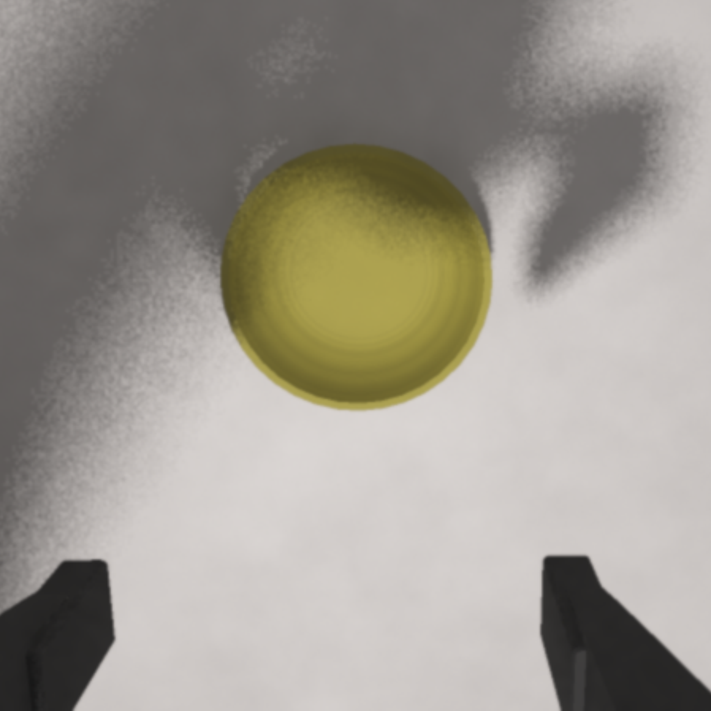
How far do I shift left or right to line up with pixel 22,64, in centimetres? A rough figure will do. left by 12 cm
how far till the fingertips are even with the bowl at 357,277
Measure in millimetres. roughly 124 mm
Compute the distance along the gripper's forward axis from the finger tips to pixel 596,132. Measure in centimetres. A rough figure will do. roughly 13 cm
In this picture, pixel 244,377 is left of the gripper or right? left
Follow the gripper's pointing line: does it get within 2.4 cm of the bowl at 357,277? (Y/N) N
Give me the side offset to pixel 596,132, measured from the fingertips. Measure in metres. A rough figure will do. right by 0.09 m
